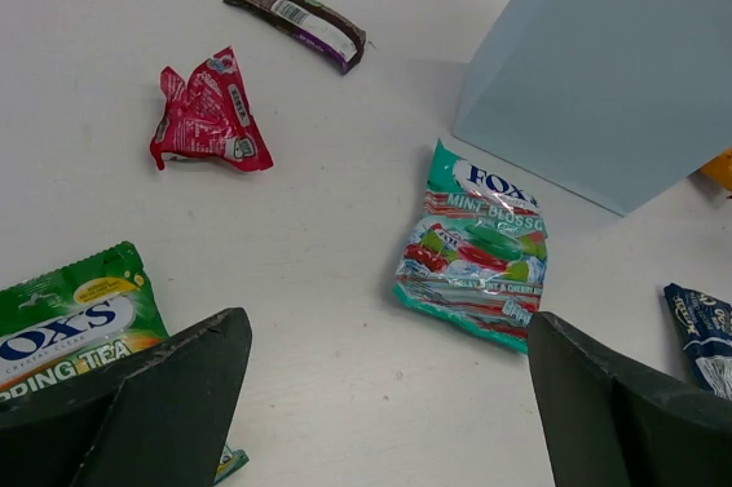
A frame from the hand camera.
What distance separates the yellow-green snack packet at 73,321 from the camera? ~0.287 m.
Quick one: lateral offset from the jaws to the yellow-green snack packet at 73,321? 0.184 m left.
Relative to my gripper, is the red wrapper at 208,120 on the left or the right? Left.
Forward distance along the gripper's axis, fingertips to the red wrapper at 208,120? ~0.228 m.
